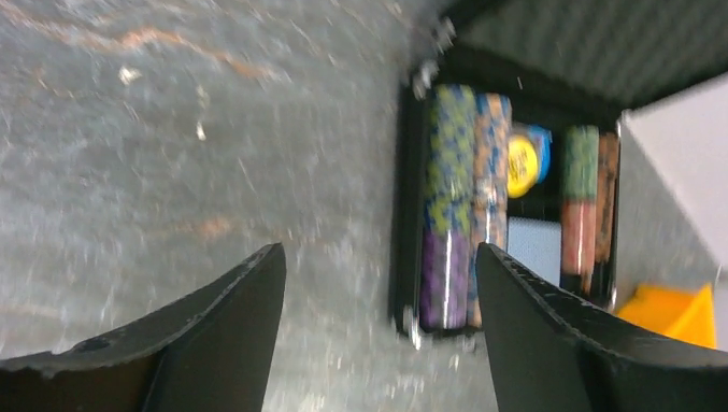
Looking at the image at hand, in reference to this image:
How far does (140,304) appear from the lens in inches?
10.31

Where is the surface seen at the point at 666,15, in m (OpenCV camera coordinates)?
(0.223, -0.141, 0.329)

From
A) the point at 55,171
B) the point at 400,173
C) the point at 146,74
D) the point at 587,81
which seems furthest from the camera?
the point at 587,81

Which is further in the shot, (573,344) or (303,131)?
(303,131)

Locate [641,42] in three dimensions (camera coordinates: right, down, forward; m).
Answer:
(0.229, -0.135, 0.368)

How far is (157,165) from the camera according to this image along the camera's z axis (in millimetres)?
265

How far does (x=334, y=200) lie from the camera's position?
0.333m

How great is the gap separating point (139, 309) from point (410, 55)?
0.263 metres

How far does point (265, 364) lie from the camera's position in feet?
0.415

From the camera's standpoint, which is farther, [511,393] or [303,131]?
[303,131]

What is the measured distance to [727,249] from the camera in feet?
2.474

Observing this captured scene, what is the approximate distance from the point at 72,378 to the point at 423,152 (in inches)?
11.93

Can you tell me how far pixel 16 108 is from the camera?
0.749ft

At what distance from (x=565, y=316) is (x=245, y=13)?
0.897 feet

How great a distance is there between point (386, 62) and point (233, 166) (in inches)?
5.75

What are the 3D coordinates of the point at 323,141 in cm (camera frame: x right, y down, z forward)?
(-2.8, -4.5, 32.6)

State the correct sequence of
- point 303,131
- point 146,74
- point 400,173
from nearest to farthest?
point 146,74 → point 303,131 → point 400,173

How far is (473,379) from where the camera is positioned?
422 mm

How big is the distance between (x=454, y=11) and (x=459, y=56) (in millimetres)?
36

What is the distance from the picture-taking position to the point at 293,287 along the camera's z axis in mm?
315

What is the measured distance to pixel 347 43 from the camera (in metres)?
0.336

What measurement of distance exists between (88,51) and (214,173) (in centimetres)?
8.9

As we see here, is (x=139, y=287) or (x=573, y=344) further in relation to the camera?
(x=139, y=287)
